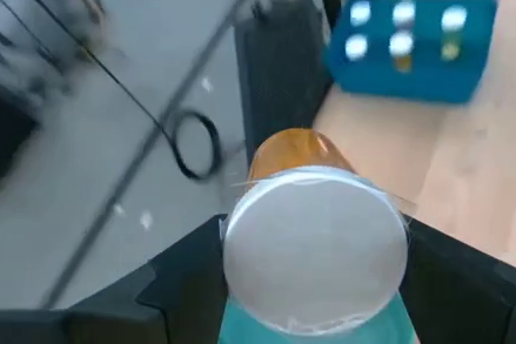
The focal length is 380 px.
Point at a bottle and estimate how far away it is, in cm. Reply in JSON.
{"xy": [315, 317], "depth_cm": 9.0}
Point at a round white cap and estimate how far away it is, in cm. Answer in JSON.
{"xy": [362, 8], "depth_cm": 49.7}
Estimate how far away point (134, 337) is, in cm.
5.1
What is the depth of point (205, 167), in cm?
167.0
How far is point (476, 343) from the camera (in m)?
0.07
